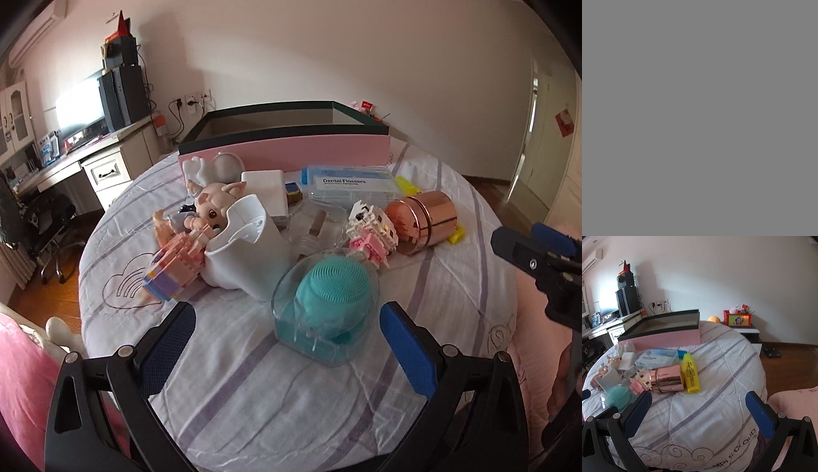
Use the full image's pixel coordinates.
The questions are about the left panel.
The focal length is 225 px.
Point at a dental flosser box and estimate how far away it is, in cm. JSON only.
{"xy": [348, 183], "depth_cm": 19.6}
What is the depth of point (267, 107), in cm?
41.9
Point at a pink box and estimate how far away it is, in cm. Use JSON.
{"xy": [287, 150], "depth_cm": 26.5}
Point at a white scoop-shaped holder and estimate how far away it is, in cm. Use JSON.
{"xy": [247, 247], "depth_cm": 12.2}
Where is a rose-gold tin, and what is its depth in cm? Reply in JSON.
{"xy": [425, 222], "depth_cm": 14.9}
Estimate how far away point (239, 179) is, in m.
0.242
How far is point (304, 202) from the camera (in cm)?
21.9
